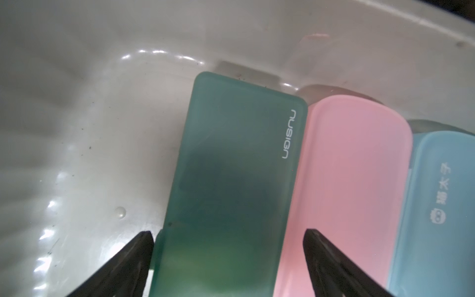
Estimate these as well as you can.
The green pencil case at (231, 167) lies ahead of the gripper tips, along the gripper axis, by 1.6 cm.
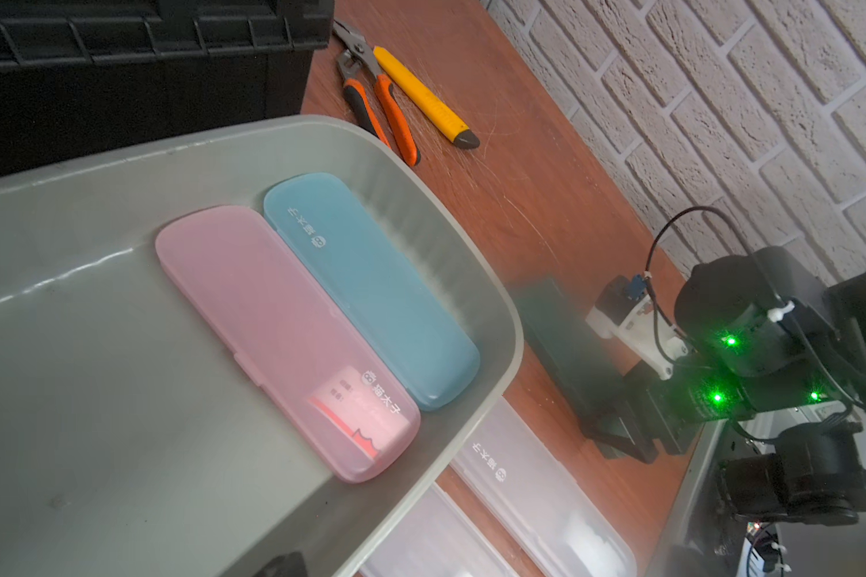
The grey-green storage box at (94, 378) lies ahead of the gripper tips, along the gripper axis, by 13.2 cm.
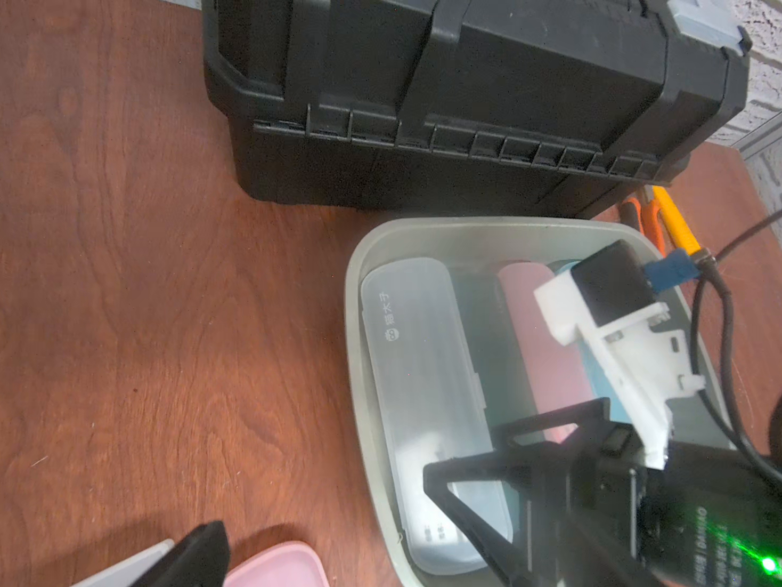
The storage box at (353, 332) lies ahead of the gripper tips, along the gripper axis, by 14.5 cm.
